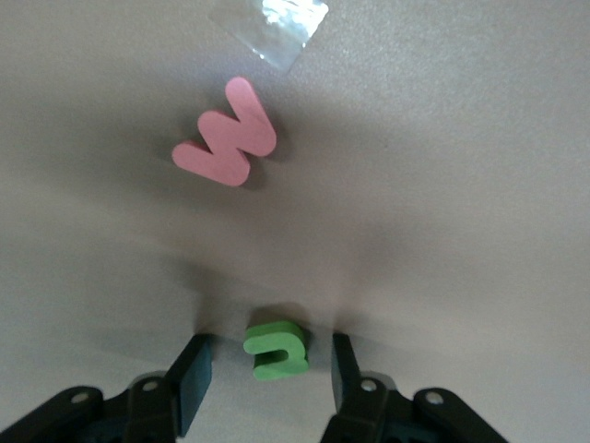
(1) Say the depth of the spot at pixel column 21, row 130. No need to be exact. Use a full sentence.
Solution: Relative to the camera, the spot at pixel column 21, row 130 sits at a depth of 12 cm.
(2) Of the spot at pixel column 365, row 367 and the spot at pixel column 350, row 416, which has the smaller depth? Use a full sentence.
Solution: The nearer to the camera, of the spot at pixel column 365, row 367 and the spot at pixel column 350, row 416, is the spot at pixel column 350, row 416.
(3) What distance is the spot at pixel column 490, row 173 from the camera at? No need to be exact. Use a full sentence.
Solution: Relative to the camera, the spot at pixel column 490, row 173 sits at a depth of 13 cm.
